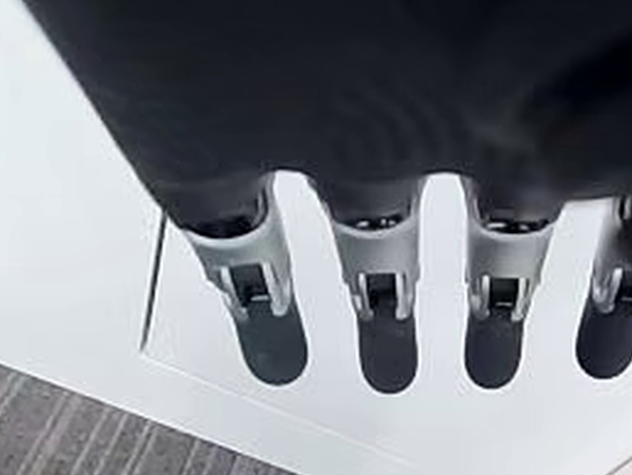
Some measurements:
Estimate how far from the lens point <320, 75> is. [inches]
3.0 in
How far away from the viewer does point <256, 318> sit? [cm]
15.0 cm
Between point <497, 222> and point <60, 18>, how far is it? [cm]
7.3 cm
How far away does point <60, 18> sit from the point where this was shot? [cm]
7.8 cm
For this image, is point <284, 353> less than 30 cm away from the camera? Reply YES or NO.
YES
